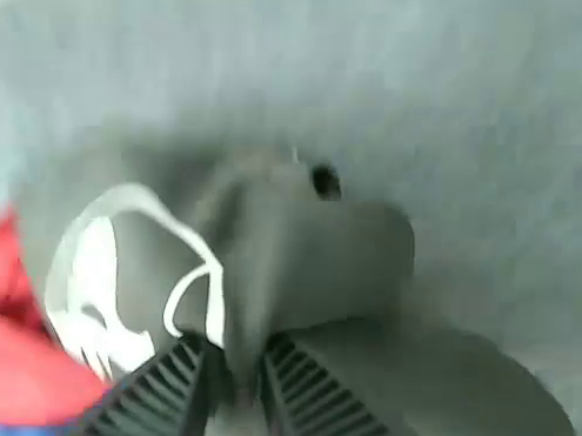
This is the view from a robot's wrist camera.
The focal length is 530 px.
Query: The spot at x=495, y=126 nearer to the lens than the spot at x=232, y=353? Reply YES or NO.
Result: NO.
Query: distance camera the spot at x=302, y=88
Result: 13.4 inches.
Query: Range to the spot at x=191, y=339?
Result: 4.8 inches.
